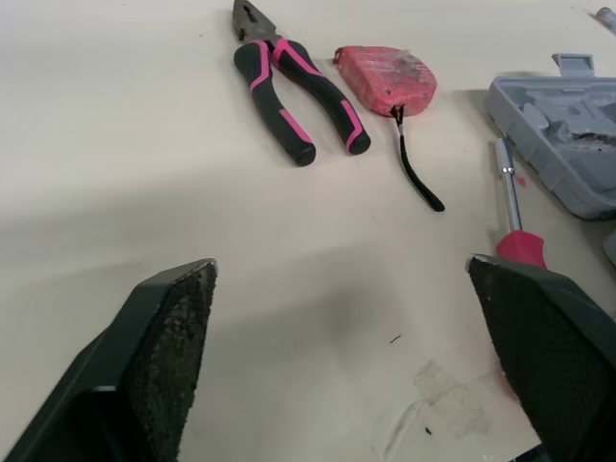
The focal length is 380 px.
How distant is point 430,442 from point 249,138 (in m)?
0.155

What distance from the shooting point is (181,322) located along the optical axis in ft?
0.250

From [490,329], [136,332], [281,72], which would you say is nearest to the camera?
[136,332]

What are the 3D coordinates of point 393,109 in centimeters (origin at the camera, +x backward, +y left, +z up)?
(-23.2, -5.2, 7.4)

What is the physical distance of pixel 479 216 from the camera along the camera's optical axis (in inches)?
8.00

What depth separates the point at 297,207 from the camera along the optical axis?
0.178 m

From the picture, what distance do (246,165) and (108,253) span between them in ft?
0.240

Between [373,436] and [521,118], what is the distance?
21.8 centimetres

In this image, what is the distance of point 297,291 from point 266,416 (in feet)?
0.156

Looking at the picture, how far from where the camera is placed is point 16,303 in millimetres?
127

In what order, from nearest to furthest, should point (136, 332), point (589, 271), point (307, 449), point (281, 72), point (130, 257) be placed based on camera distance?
point (136, 332) → point (307, 449) → point (130, 257) → point (589, 271) → point (281, 72)

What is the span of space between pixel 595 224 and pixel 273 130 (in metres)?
0.193

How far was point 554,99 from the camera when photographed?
0.281 meters

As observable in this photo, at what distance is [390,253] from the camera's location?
17.5 centimetres

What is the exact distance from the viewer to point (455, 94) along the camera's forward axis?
0.270 meters

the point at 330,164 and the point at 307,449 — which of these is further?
the point at 330,164

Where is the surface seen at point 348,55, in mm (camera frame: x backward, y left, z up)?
(-250, -27, 116)

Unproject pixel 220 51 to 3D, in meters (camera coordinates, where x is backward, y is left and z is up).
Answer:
(-0.233, 0.054, 0.110)

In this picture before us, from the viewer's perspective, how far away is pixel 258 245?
161 mm

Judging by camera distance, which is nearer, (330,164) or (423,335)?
(423,335)

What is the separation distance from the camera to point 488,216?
0.672 feet

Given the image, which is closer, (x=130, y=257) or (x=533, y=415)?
(x=533, y=415)

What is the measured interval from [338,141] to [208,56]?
9.6 cm
